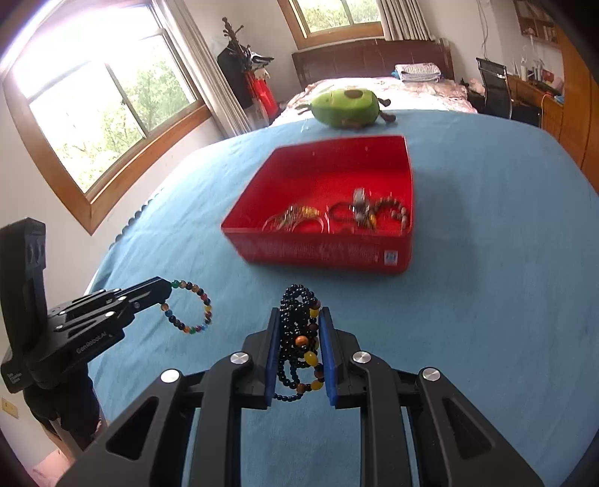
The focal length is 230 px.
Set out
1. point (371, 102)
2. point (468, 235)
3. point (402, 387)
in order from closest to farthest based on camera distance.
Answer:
point (402, 387)
point (468, 235)
point (371, 102)

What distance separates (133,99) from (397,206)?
196.1 cm

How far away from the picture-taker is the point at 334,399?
6.4 cm

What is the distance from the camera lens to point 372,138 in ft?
1.131

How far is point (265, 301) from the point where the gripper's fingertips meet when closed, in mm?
169

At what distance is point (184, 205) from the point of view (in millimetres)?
562

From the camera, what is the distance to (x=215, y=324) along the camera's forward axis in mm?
293

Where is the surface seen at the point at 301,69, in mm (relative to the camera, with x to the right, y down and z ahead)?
(27, -2195, 2056)

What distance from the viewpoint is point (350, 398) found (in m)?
0.063

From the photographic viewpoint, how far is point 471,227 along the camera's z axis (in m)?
0.250

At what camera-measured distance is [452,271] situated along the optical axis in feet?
0.750

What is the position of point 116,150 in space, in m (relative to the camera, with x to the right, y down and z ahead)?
(-1.296, -0.750, 1.120)

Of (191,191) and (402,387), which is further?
(191,191)

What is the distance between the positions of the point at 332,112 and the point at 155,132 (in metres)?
1.578

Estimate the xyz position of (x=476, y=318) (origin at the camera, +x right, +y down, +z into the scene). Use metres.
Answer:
(0.191, 0.068, 0.187)

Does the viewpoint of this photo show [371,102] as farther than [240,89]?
No

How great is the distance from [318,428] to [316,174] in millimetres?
417

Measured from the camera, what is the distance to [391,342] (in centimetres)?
21.1

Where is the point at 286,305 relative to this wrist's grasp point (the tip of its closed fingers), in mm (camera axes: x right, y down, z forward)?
(-8, -10, -10)

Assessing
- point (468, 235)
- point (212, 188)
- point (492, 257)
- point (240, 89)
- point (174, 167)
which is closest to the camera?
point (492, 257)

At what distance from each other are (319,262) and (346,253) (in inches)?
1.74

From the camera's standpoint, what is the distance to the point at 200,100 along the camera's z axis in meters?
1.647

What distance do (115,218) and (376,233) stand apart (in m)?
1.564

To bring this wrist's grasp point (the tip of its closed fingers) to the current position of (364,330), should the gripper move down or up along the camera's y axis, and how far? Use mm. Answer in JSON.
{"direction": "down", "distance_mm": 43}

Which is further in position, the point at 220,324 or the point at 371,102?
the point at 371,102

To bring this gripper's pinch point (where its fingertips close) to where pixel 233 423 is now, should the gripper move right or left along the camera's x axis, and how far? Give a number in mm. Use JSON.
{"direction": "left", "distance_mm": 19}
